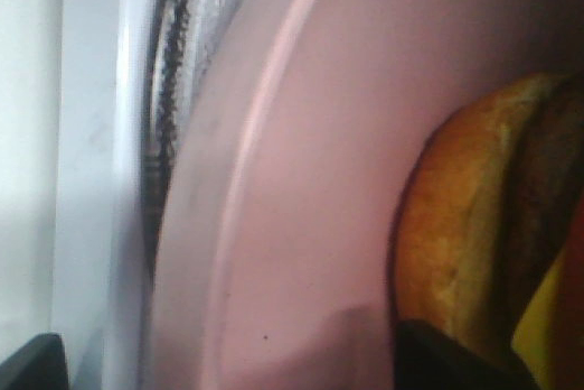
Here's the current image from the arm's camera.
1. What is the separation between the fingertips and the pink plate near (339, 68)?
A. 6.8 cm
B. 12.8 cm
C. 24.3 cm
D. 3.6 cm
A. 6.8 cm
